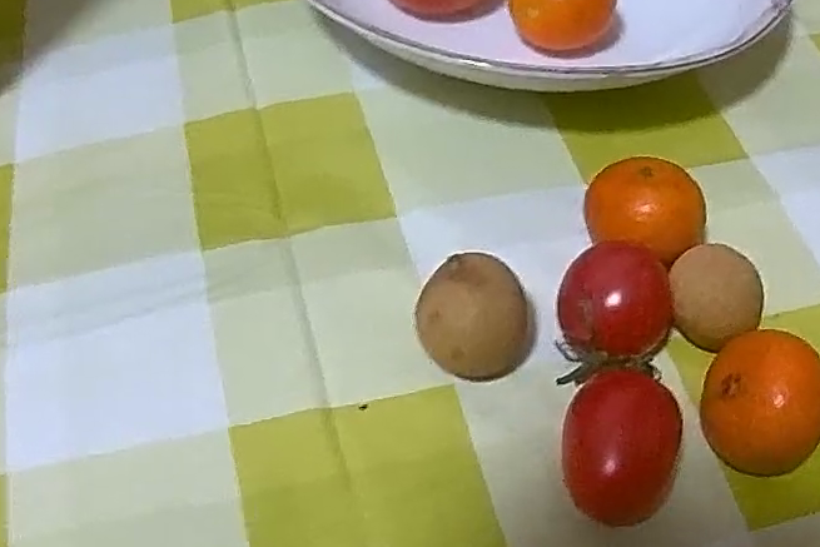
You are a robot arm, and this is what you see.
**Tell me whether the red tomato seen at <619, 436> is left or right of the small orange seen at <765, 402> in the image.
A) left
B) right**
A

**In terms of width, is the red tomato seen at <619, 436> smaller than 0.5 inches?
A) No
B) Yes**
A

